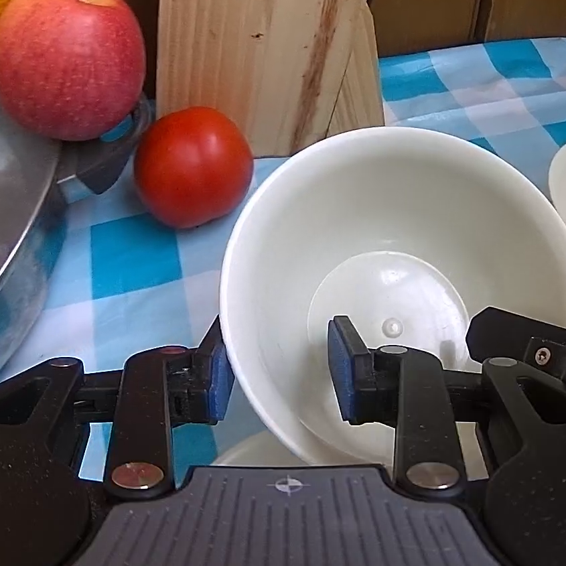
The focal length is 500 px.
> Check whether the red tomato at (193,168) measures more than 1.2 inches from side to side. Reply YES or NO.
YES
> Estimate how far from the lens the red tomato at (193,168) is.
26.4 centimetres
